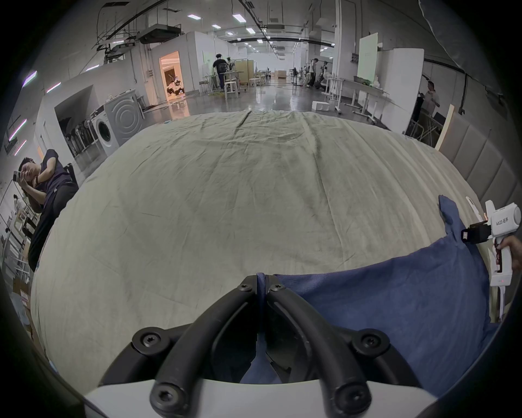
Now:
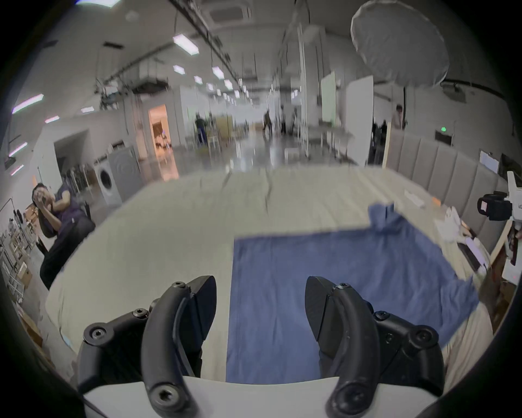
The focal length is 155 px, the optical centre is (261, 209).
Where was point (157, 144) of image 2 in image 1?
[169, 90]
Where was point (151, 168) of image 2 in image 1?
[161, 114]
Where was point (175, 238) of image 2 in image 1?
[132, 234]
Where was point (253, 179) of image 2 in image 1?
[283, 124]
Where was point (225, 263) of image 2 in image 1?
hidden
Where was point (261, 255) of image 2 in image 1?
hidden
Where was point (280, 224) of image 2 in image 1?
[350, 228]
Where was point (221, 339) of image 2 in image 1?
out of view
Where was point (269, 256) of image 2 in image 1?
hidden
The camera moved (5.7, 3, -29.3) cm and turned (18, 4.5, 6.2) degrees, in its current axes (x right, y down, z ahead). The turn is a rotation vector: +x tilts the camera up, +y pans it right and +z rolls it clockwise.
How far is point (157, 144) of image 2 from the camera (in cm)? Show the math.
Same point in image 1: (169, 90)
Lens distortion: too large to triangulate
Estimated depth ≈ 581.5 cm
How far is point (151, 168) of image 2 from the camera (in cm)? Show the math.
Same point in image 1: (161, 114)
Lens distortion: too large to triangulate
Estimated depth ≈ 403.9 cm
